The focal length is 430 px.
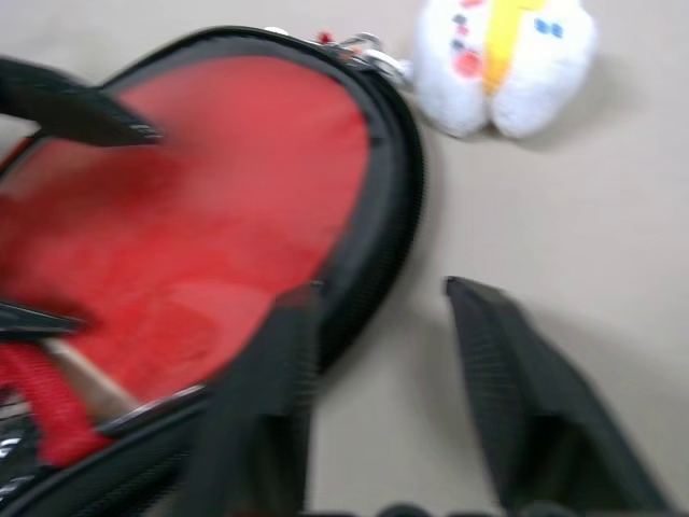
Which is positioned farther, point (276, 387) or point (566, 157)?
point (566, 157)

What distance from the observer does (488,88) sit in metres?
0.146

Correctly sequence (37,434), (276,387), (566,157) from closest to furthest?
(276,387) < (37,434) < (566,157)

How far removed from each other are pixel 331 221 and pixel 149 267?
0.062 metres

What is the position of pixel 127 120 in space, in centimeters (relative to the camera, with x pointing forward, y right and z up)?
(15.8, -7.9, 5.2)

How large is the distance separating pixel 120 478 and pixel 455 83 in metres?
0.153

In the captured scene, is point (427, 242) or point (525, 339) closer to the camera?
point (525, 339)

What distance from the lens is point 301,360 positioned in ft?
0.231

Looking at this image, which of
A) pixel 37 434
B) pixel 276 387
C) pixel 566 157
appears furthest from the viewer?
pixel 566 157

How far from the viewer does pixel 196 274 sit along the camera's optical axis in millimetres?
134

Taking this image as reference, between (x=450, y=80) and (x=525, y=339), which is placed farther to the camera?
(x=450, y=80)

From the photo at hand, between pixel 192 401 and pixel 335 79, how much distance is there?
0.133 m

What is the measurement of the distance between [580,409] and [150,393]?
0.104 metres

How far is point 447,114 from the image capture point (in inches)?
6.23

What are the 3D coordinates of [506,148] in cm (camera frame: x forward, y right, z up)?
(16.6, 6.6, 4.3)

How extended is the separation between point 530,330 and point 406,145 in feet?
0.315

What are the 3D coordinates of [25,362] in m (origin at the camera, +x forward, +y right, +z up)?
(0.125, -0.093, -0.031)

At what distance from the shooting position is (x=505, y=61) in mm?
139

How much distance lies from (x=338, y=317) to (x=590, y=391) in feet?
0.215

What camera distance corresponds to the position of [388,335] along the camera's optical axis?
13.5cm

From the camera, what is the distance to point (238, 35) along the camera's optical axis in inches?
7.78

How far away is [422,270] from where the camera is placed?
0.474 feet

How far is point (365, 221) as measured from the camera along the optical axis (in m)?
0.131
